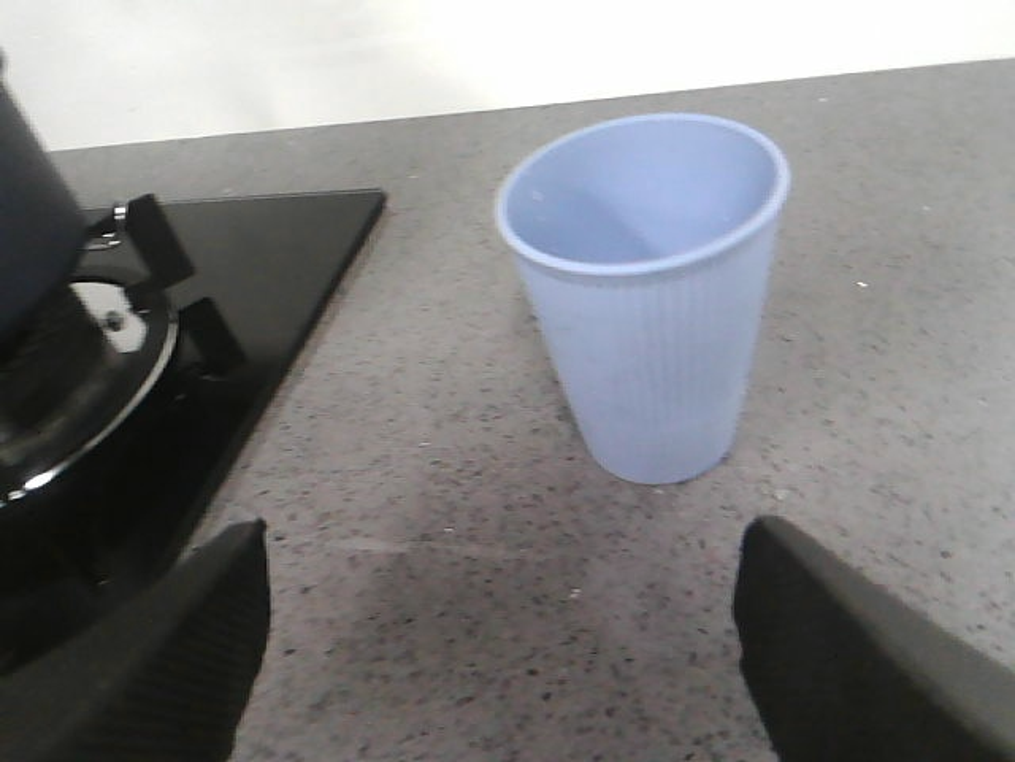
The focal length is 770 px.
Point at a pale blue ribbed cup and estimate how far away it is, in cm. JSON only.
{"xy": [639, 221], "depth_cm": 26.7}
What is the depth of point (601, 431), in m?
0.258
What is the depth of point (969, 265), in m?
0.324
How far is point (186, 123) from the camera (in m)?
0.584
